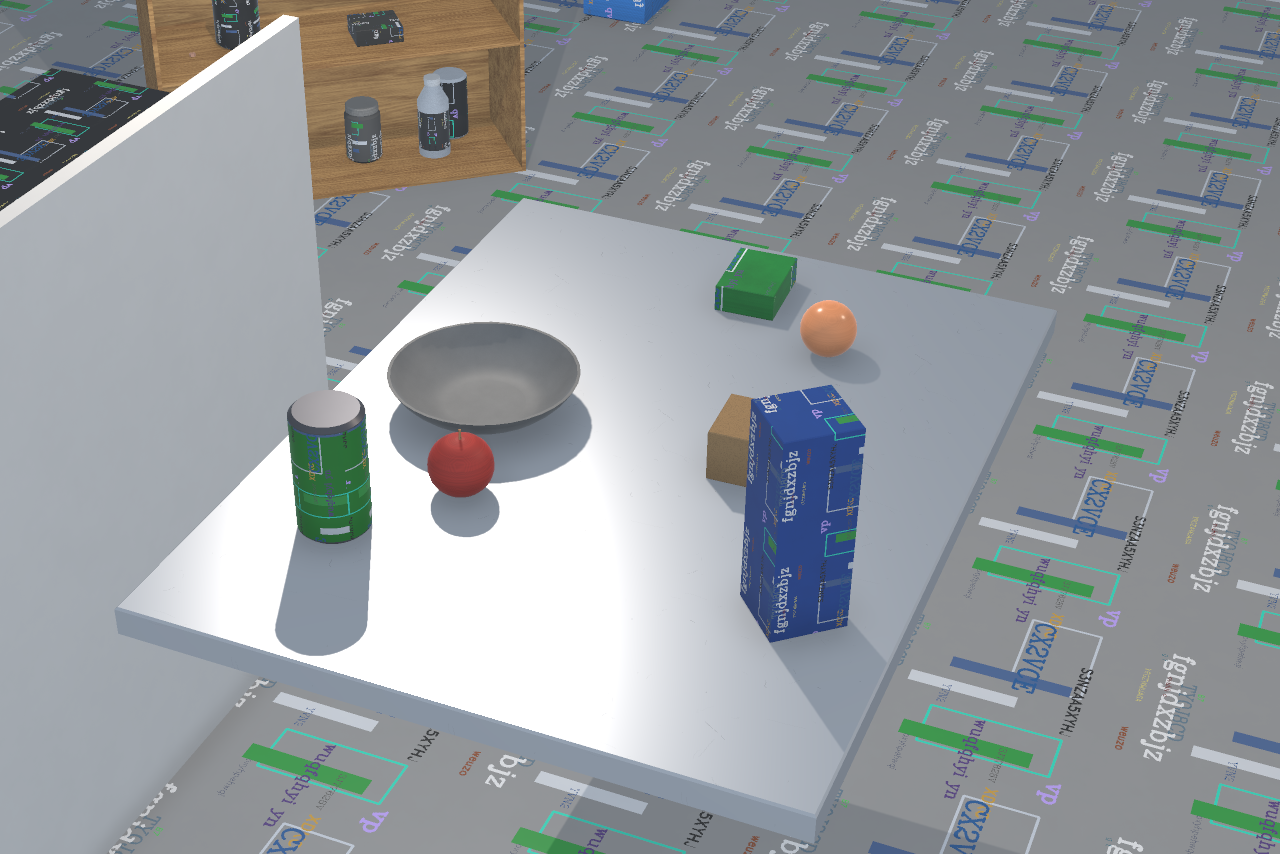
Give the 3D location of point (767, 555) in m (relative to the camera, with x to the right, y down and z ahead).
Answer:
(0.102, 0.103, 1.649)

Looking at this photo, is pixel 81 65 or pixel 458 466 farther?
pixel 81 65

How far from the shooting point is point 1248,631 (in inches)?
107.07

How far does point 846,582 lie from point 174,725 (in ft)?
3.513

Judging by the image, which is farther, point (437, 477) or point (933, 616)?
point (933, 616)

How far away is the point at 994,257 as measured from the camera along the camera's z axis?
355.2 centimetres

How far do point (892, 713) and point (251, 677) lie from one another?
0.809m

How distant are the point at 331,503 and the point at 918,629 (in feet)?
3.825

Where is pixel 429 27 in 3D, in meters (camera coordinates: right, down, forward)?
(-0.379, -0.719, 3.691)

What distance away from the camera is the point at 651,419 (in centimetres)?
195.2

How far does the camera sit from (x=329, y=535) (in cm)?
177.1

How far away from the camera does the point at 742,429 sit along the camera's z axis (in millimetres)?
1848

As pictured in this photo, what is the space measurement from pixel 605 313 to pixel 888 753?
2.416 ft

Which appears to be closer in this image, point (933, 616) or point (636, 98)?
point (933, 616)

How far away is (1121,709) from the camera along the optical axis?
258.7 centimetres

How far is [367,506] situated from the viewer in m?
1.781

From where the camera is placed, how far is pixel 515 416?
1945 millimetres

